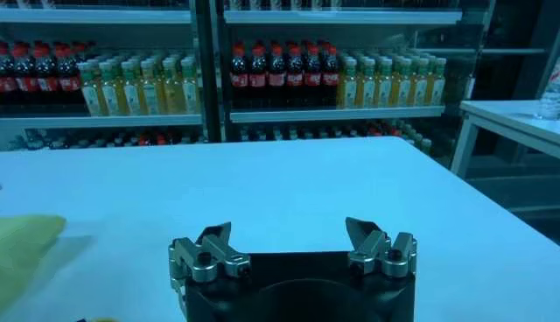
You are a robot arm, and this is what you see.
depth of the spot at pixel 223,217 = 38.0 cm
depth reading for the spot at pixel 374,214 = 41.9 cm
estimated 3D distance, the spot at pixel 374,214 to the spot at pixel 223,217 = 21.3 cm
